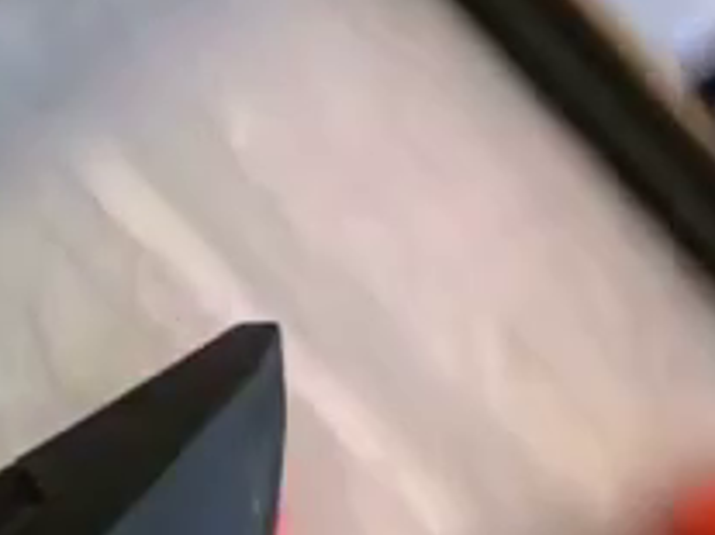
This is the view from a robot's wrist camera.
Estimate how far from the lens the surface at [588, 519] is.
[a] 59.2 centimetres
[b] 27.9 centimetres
b
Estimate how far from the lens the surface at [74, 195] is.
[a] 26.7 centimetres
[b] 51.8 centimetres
a
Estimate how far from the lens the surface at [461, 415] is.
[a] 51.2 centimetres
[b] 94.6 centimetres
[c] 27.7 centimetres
c
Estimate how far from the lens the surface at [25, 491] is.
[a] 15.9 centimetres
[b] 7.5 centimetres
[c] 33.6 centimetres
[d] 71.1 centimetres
b
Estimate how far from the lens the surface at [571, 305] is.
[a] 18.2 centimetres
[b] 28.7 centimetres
b
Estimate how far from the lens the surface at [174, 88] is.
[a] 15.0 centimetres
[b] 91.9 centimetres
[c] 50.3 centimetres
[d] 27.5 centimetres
d
